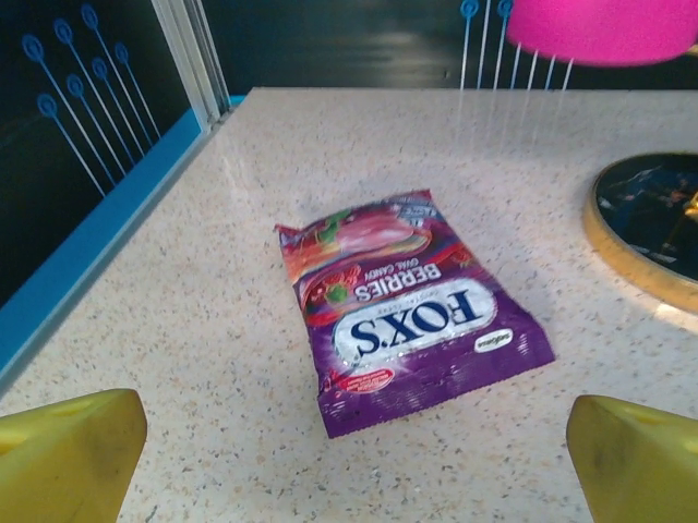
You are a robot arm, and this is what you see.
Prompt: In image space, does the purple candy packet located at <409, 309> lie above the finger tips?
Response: Yes

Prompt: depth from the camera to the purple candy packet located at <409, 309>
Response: 9.7 inches

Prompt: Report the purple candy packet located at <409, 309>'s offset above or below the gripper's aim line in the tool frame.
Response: 2.5 inches down

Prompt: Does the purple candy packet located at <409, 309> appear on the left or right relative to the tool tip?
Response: Right

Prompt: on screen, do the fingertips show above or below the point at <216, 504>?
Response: Above

